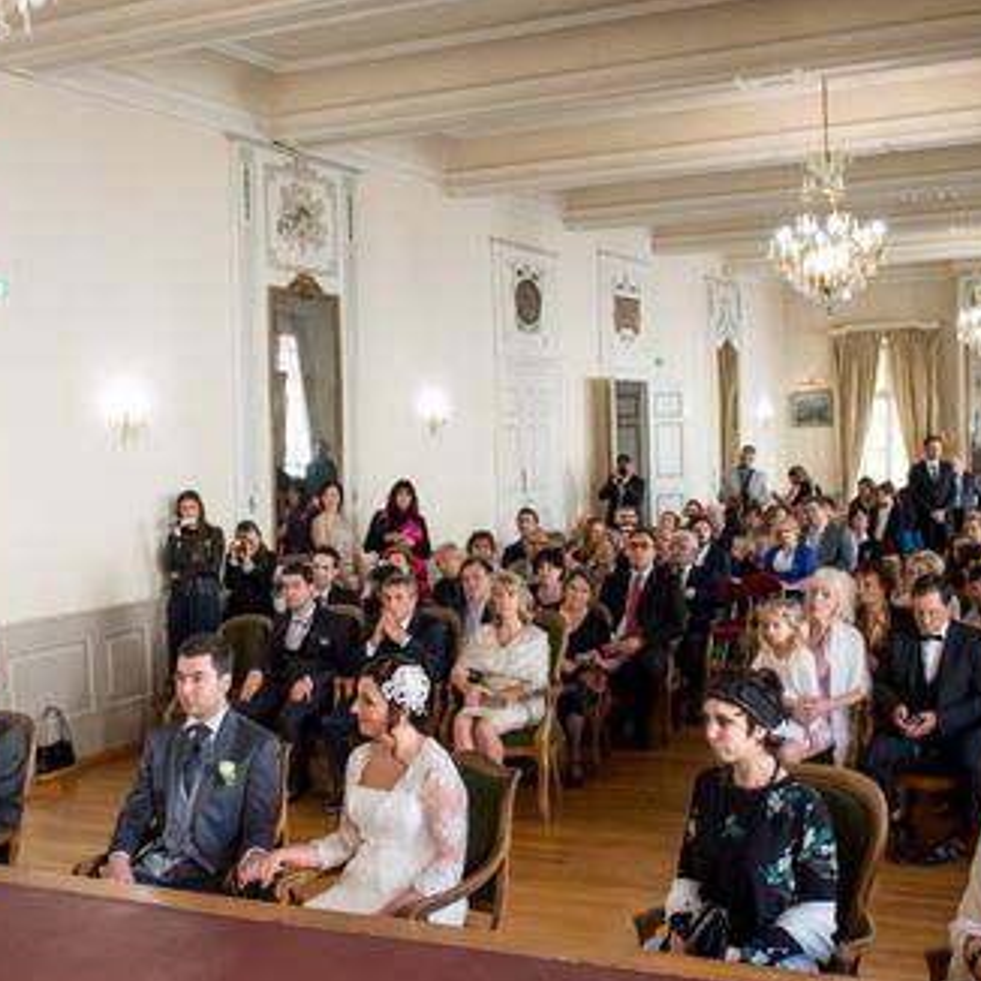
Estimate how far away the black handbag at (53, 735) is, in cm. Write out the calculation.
Edge pixels: (53, 705), (53, 773)
Real size ≈ 38.5 cm
Apparent size = 773 − 705 = 68 px
Focal length ≈ 1560 px
Distance = focal length × real size ÷ apparent size = 1560 × 38.5 ÷ 68 = 883.2 cm
